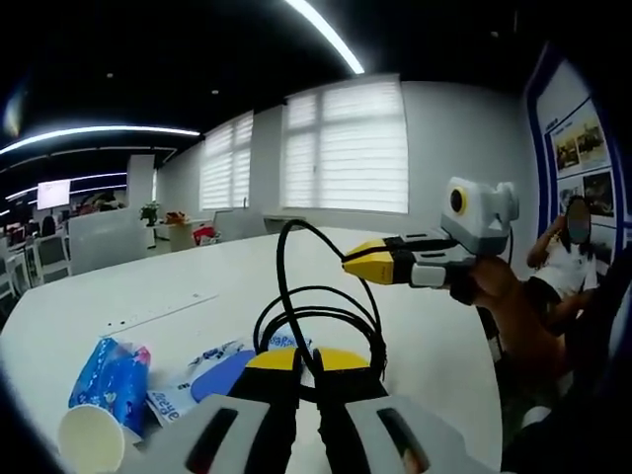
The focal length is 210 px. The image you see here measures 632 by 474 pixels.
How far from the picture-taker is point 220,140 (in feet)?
10.895

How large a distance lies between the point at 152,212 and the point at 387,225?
3311 millimetres

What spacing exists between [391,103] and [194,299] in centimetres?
252.4

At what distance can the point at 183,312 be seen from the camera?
0.348 meters

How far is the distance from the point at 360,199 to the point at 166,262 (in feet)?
6.581

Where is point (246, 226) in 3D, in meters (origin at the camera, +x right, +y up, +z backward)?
(-0.532, 0.194, -1.604)

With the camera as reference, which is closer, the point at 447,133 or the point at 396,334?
the point at 396,334

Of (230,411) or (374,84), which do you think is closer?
(230,411)

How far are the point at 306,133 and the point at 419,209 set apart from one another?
1686mm

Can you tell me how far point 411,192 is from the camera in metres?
1.904

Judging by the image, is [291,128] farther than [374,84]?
Yes

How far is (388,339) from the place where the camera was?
0.303 meters

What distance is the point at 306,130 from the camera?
7.915 feet

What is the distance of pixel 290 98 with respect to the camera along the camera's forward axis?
242.5 cm

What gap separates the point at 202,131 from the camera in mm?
3456

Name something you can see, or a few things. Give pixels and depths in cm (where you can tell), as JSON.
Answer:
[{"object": "blue disc", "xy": [222, 373], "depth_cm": 20.2}, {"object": "coiled black cable", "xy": [283, 289]}, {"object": "paper cup", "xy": [87, 436]}, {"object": "seated person", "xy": [568, 257]}, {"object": "printed packet", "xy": [178, 400], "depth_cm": 14.2}, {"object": "white power strip", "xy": [163, 311], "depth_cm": 33.9}]

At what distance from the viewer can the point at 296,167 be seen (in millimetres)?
2583

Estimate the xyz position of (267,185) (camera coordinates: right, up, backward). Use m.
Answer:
(-0.660, 0.943, -2.852)
